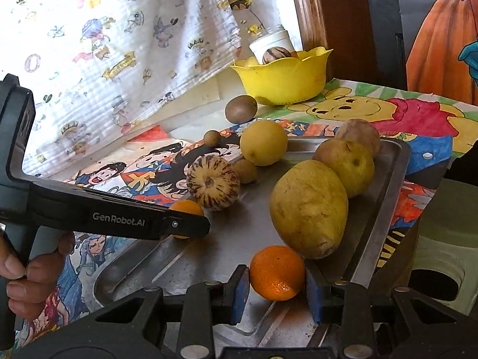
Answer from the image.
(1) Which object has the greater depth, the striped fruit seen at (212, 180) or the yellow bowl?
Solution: the yellow bowl
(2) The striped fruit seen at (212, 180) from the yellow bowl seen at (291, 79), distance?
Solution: 32.1 centimetres
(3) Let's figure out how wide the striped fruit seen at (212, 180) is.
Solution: 4.4 centimetres
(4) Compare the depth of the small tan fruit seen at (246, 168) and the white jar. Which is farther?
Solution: the white jar
